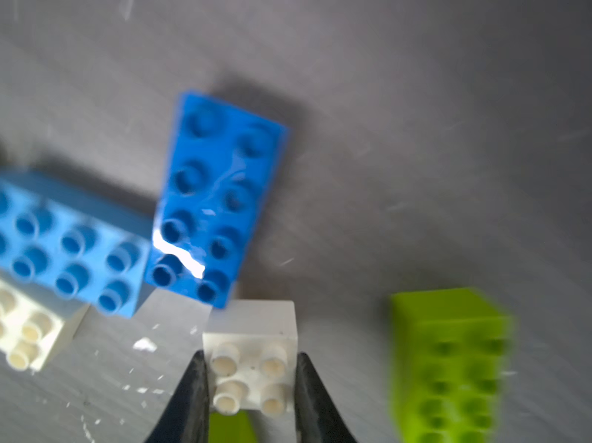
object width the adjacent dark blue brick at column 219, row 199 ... 30 millimeters.
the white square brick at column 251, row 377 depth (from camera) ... 85 millimeters.
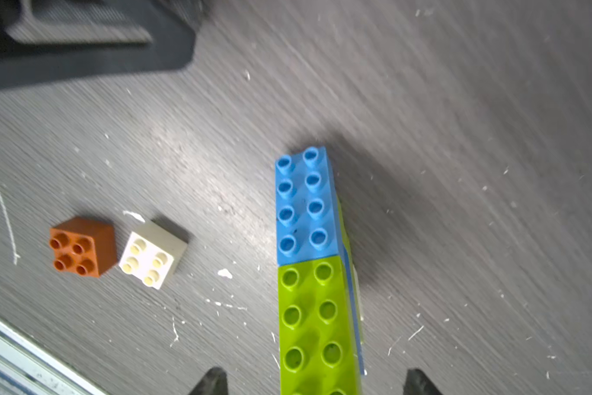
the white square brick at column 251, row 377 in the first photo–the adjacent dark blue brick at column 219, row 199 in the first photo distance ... 57 millimeters.
